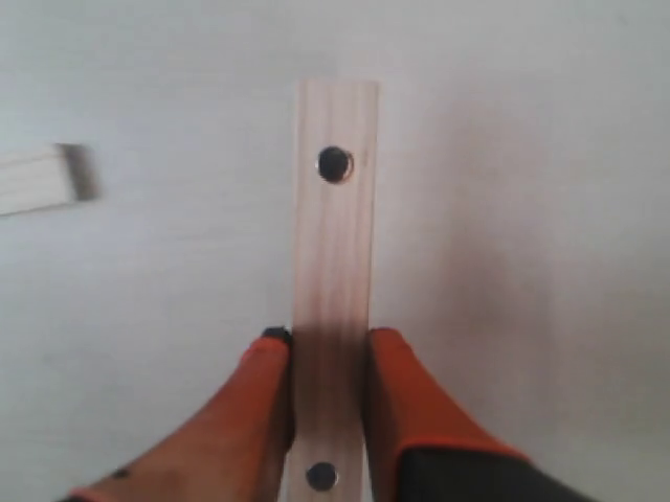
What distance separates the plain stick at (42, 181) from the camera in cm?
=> I'd say 15.8 cm.
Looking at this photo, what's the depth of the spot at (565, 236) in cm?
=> Approximately 14.9 cm.
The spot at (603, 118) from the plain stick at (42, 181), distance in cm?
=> Around 16.5 cm.
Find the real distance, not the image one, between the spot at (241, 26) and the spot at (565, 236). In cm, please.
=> Roughly 11.0 cm.
